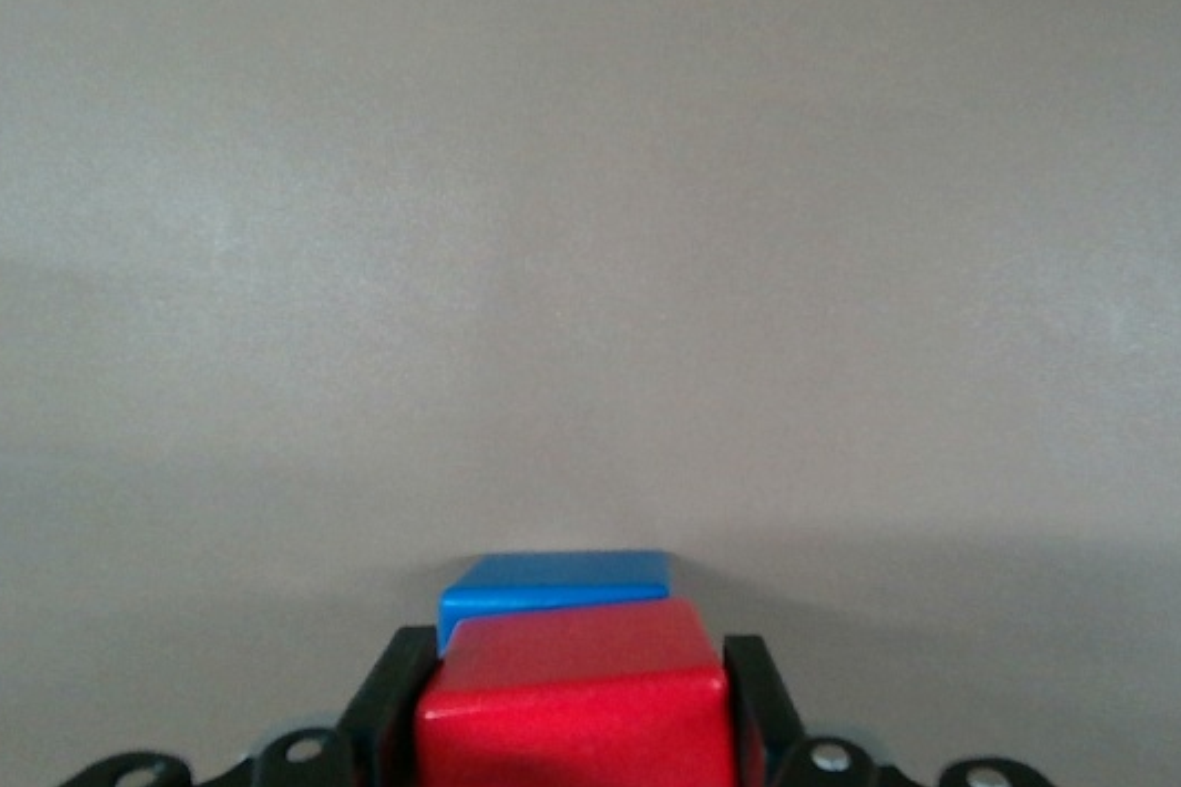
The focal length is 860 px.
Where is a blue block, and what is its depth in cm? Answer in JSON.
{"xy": [510, 584], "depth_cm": 19.4}
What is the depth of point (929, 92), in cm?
23.6
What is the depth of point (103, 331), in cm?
23.7
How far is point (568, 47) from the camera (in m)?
0.238
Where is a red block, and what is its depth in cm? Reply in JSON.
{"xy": [574, 728], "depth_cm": 13.7}
